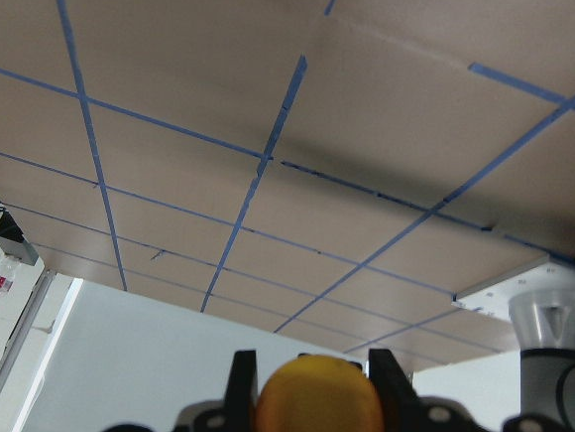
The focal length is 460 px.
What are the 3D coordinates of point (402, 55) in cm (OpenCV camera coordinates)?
(10.3, -14.4, 41.3)

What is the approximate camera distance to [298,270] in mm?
944

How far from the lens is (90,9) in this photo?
1.440ft

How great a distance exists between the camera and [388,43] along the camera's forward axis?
0.404 metres

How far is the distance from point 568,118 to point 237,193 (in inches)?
17.27

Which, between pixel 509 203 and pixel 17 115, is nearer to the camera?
pixel 509 203

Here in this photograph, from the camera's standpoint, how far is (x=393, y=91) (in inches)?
17.91

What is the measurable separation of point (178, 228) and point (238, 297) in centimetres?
38.2

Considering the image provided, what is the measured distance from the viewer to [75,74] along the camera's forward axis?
21.00 inches

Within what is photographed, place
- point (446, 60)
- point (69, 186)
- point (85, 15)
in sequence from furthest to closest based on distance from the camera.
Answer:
point (69, 186), point (85, 15), point (446, 60)

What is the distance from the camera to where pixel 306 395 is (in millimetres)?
137

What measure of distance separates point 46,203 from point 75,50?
1.673 ft

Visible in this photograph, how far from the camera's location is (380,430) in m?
0.135

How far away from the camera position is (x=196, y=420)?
4.42 inches

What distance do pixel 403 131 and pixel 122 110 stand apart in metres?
0.345

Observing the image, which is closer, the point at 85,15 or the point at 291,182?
the point at 85,15

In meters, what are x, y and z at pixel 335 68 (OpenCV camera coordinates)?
(0.046, -0.142, 0.443)

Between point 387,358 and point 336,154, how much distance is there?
17.06 inches

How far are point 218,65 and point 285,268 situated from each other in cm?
55.0

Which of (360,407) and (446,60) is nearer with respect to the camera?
(360,407)

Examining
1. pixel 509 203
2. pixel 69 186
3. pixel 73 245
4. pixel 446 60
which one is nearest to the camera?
pixel 446 60

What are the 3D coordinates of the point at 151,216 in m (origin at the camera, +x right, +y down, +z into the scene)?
(-0.256, 0.002, 0.861)

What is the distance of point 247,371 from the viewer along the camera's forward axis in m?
0.141
